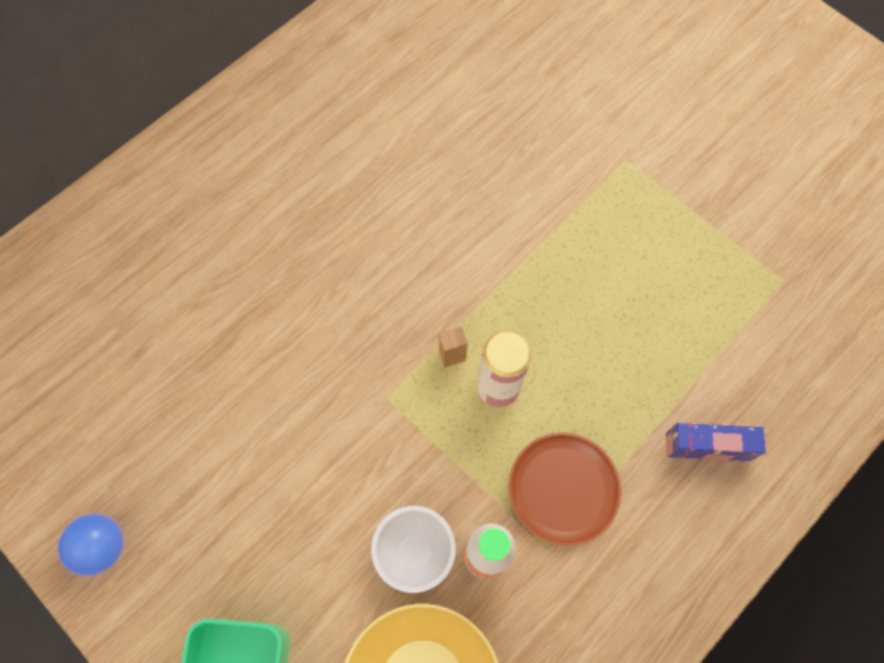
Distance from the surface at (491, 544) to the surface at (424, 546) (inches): 6.6
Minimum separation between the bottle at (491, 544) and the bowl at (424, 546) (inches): 0.4
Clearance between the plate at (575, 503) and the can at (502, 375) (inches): 2.1
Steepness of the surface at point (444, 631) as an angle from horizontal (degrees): 52
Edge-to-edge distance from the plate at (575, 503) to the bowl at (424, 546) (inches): 3.1
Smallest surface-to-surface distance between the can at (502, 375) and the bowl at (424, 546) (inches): 5.9
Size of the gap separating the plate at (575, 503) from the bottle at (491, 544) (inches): 1.2
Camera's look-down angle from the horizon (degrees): 70
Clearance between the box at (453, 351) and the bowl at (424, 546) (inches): 7.0
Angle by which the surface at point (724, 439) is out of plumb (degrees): 90
